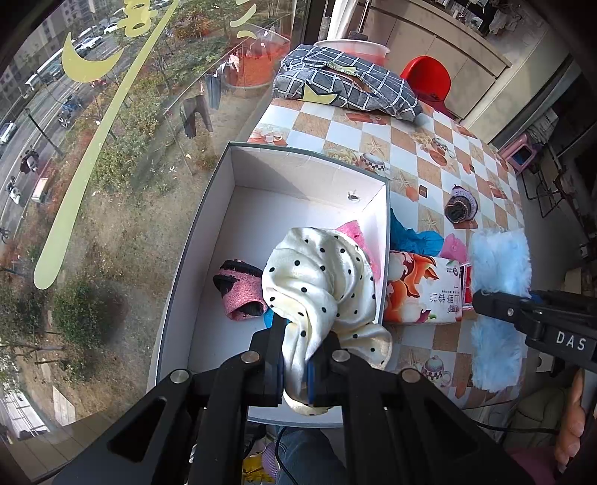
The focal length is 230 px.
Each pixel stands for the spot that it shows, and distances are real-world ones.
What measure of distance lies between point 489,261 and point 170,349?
285 millimetres

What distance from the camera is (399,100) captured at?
354mm

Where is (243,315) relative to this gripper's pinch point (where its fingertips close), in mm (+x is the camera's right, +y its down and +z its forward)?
(-59, 39, 135)

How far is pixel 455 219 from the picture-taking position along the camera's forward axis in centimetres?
35.7

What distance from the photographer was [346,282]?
11.2 centimetres

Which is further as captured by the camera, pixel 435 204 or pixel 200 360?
pixel 435 204

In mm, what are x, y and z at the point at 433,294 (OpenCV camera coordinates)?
(183, 51, 255)

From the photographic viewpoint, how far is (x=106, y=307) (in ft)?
3.088

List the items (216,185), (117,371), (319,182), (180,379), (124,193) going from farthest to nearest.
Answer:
(124,193), (117,371), (319,182), (216,185), (180,379)

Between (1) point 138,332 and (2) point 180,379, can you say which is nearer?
(2) point 180,379

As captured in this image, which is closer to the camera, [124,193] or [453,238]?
[453,238]

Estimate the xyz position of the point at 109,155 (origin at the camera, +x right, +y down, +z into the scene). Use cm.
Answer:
(-139.7, -75.8, 120.0)

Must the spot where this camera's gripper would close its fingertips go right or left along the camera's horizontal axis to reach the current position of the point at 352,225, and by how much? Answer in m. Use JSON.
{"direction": "right", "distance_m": 0.064}

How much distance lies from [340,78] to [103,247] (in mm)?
1437

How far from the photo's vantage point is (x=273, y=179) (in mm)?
310

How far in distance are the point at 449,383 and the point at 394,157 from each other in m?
0.437

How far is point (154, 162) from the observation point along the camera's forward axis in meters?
1.212

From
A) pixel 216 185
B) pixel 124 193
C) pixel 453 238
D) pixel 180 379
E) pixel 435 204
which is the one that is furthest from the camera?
pixel 124 193

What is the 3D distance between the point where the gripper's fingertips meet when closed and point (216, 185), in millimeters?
182

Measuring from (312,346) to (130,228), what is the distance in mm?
1392

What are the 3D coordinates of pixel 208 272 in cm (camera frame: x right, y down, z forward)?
(-11.3, 2.4, 29.3)

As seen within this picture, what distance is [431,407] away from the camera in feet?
0.166

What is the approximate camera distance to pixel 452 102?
119.1 centimetres

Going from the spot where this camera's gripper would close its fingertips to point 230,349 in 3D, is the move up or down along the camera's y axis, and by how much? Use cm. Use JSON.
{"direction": "down", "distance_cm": 8.7}

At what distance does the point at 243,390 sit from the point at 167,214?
4.252 ft

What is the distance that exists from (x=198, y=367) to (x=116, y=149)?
1.815m

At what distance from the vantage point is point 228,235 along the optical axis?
0.311 metres
